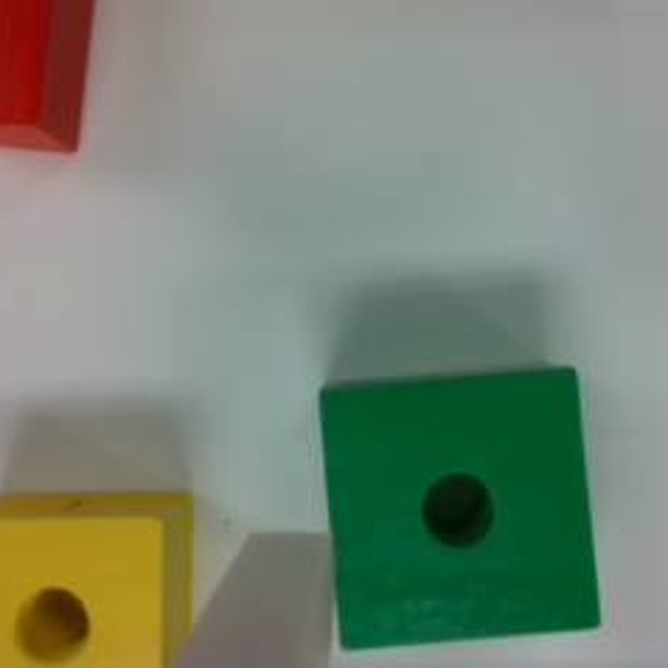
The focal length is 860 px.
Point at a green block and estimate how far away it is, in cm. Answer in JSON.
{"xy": [458, 484], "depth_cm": 20.7}
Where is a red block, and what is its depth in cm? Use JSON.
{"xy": [7, 57], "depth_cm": 18.9}
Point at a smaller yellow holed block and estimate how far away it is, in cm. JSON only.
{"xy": [74, 579], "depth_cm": 18.6}
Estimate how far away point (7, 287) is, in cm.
21.5
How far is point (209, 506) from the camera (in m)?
0.214
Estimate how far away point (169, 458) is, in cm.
21.4
